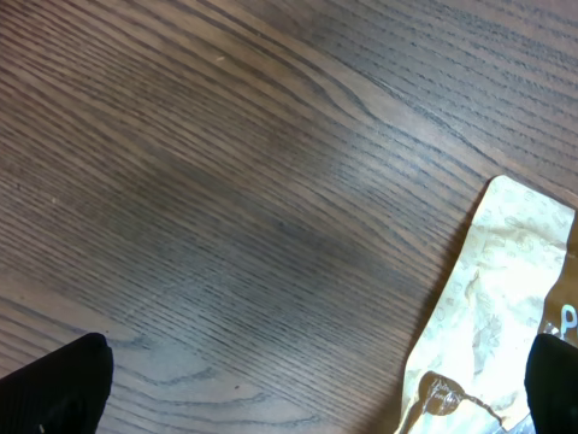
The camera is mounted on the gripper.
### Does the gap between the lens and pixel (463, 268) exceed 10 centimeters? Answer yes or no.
yes

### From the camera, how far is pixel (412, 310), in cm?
Close to 19.4 centimeters.

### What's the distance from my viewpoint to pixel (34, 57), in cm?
Roughly 18.0 centimeters.

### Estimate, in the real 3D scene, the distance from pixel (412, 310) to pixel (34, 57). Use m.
They're about 0.212 meters apart.

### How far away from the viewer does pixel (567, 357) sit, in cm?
Approximately 7.5 centimeters.

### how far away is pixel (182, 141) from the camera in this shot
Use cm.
Depth: 18.4 centimeters.

